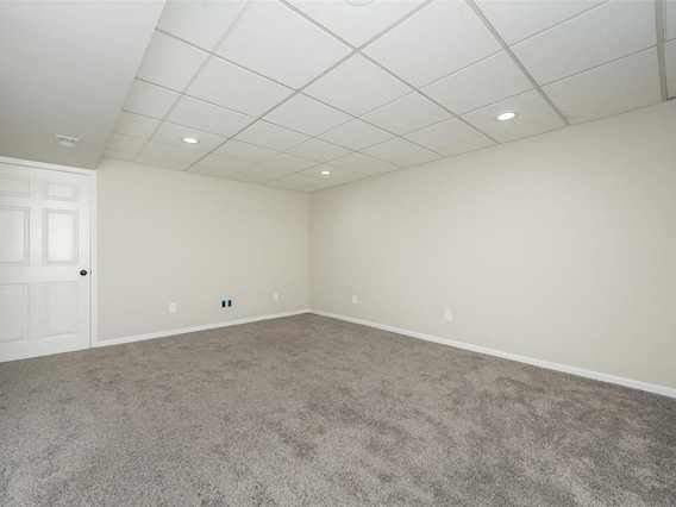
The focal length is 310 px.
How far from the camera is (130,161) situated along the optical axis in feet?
13.7

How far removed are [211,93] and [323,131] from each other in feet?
3.67

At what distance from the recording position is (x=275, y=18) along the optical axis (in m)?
1.69

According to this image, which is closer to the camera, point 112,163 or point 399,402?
point 399,402

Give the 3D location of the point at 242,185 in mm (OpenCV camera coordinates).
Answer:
(-1639, -1171, 5309)

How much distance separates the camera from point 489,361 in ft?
11.3

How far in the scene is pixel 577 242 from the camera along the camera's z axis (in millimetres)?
3042

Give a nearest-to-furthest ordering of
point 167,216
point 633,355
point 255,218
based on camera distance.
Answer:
1. point 633,355
2. point 167,216
3. point 255,218

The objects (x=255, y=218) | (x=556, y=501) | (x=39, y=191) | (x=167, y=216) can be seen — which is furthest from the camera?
(x=255, y=218)

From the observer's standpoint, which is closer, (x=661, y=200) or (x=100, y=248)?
(x=661, y=200)

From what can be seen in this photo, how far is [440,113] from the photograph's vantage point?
2.79m

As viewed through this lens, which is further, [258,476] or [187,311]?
[187,311]

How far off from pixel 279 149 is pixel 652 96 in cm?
351

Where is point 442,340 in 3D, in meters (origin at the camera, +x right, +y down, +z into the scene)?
(1.40, 1.18, 4.11)

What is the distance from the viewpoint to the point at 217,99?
2530mm

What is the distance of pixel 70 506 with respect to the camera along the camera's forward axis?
1.48 meters

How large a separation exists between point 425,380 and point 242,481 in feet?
6.13

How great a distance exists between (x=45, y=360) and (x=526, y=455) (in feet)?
15.5

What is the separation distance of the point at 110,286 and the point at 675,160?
20.2 ft

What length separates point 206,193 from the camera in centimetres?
492

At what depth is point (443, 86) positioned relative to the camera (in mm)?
2341

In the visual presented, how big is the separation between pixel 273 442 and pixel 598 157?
374 centimetres

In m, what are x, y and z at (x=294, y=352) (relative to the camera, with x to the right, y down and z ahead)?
(-0.53, 1.21, 3.76)
